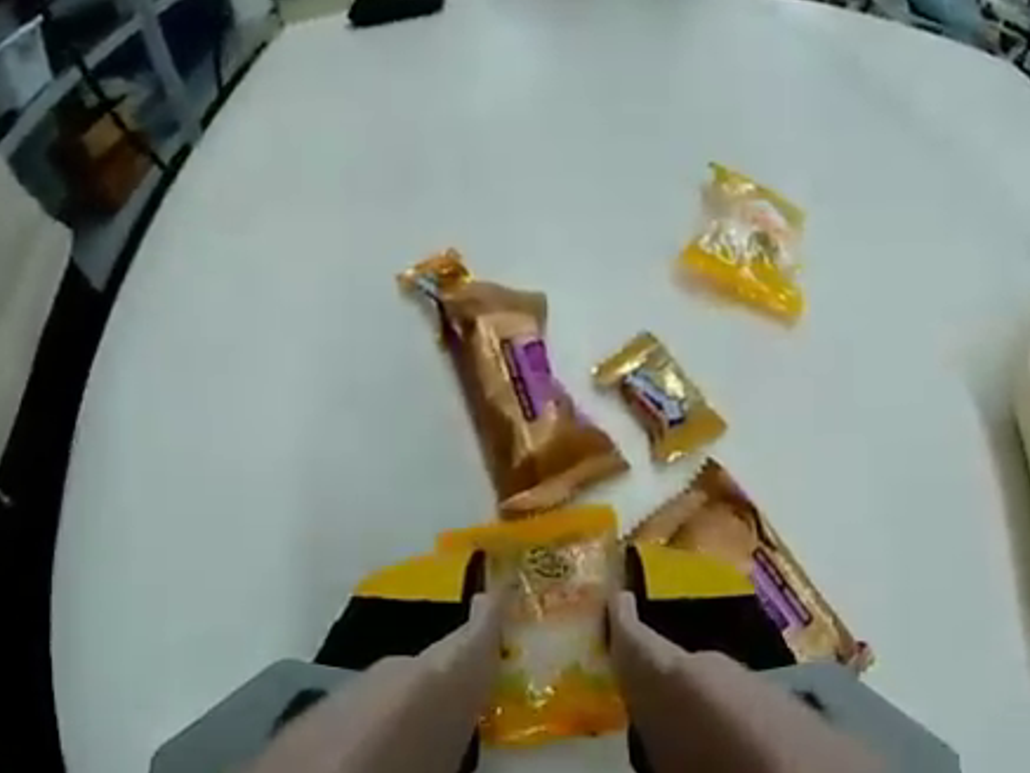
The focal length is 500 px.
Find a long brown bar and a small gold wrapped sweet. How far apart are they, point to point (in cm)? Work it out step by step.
Long brown bar: at (507, 385), depth: about 14.7 cm
Small gold wrapped sweet: at (658, 394), depth: about 15.9 cm
Difference across the image: about 4.8 cm
Depth difference = 15.9 - 14.7 = 1.2 cm
Distance = sqrt(difference across the image^2 + depth difference^2) = sqrt(4.8^2 + 1.2^2) = 4.9 cm
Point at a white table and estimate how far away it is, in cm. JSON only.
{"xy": [383, 161], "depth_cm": 24.8}
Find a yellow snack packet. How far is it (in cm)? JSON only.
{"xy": [552, 644], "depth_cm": 9.8}
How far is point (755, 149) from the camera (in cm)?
25.5
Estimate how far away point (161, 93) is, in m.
1.58
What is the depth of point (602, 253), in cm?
20.4
